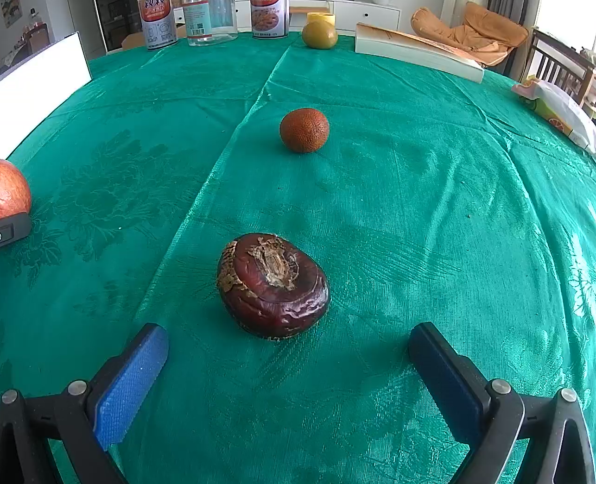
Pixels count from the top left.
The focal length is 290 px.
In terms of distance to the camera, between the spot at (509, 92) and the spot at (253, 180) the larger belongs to the spot at (509, 92).
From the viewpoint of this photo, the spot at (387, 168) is 18cm away.
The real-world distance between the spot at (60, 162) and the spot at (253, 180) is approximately 20cm.
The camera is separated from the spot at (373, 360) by 11cm.
